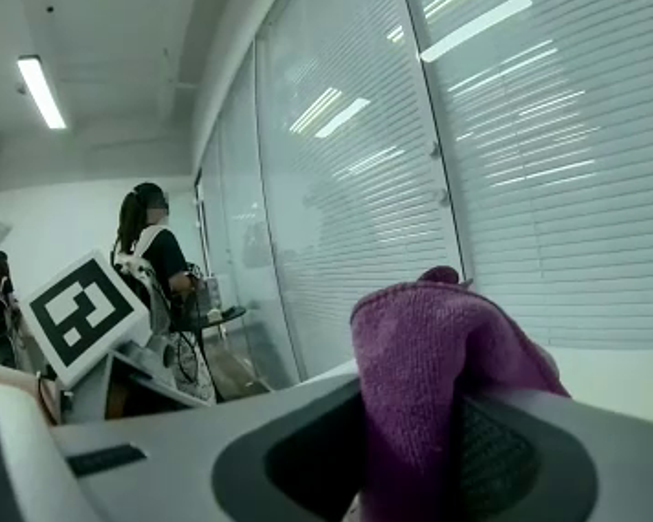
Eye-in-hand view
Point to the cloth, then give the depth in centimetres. x=430, y=438, 7 cm
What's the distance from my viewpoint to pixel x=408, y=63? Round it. Estimated at 56 cm.
